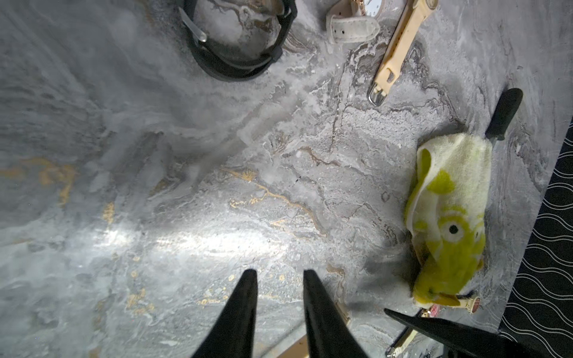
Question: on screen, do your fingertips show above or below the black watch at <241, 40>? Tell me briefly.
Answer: The fingertips appear below the black watch at <241, 40> in the photo.

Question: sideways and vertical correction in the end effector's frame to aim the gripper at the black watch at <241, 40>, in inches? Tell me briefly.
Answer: It's 1.0 in to the left and 3.9 in up.

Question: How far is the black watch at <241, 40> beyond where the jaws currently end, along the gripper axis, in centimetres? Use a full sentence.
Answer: The black watch at <241, 40> lies ahead of the gripper tips, along the gripper axis, by 8.6 cm.

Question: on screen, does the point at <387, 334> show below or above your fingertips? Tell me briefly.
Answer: The point at <387, 334> appears below the fingertips in the frame.

